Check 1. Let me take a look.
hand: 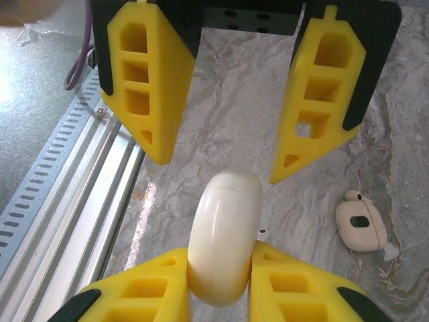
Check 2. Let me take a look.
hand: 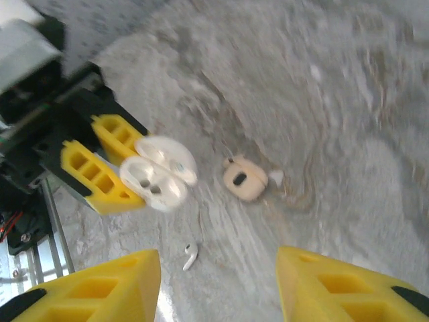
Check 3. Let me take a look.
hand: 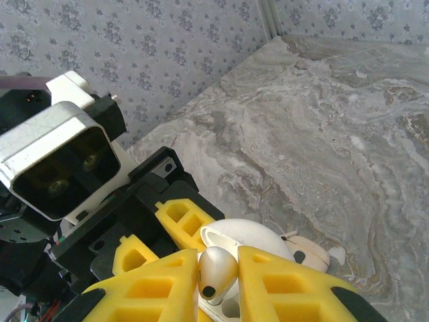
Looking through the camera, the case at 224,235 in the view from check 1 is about 8 cm away.
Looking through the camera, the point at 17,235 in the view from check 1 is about 28 cm away.
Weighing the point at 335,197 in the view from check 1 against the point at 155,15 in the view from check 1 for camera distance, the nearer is the point at 155,15 in the view from check 1.
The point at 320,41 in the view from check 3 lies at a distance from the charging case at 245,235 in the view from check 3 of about 67 cm.
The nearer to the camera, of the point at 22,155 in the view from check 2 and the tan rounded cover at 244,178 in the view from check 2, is the point at 22,155 in the view from check 2.
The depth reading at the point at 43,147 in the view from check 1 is 35 cm.
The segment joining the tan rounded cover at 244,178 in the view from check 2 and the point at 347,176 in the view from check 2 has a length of 12 cm.
